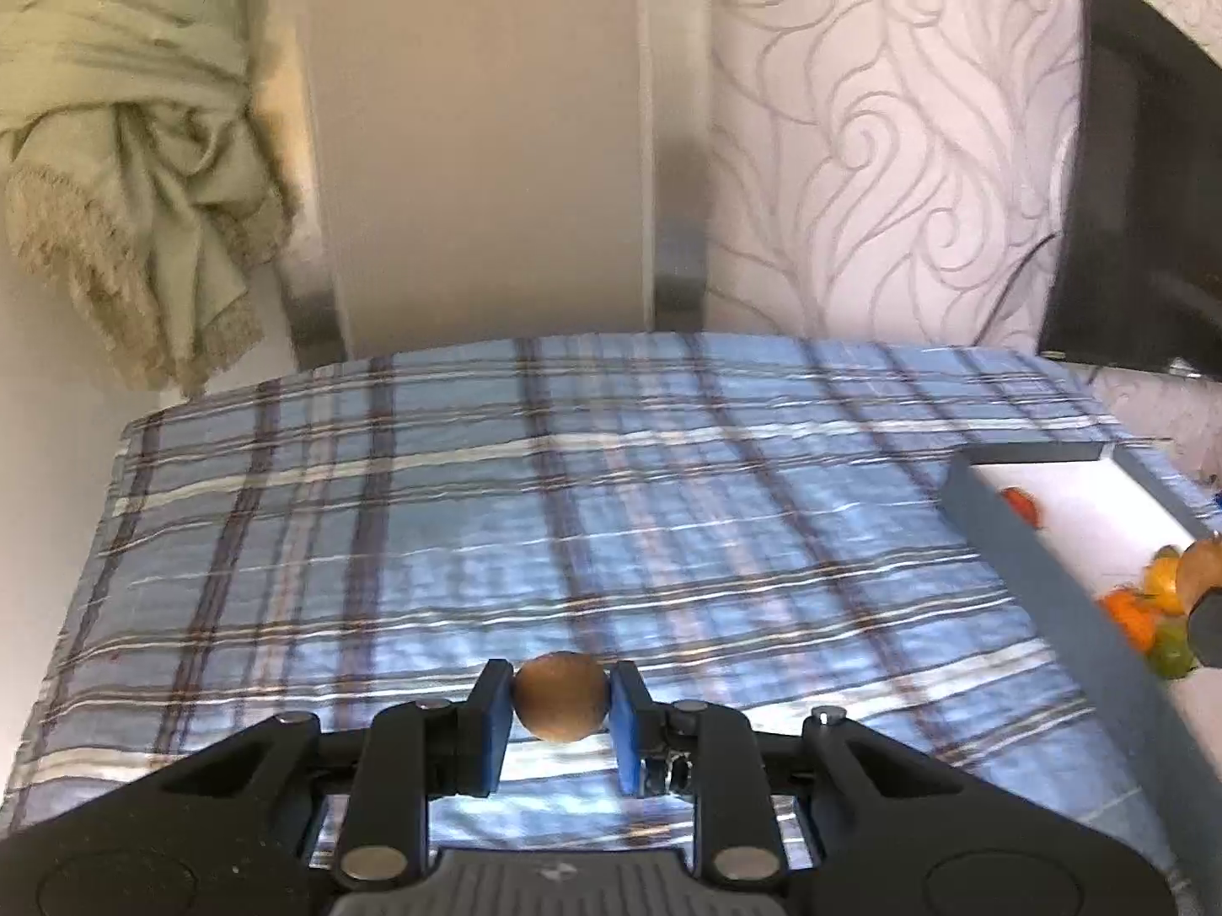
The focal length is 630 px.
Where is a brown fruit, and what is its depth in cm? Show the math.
Pixel: (561, 696)
Endpoints: (560, 651), (560, 742)
Span in pixels = 742 - 651 = 91 px
Real span ≈ 2.2 cm
Distance = focal length · real span / span in pixels = 630 · 2.2 / 91 = 15.2 cm
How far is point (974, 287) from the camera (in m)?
0.614
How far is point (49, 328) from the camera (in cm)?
34.7
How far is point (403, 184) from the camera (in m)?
0.471
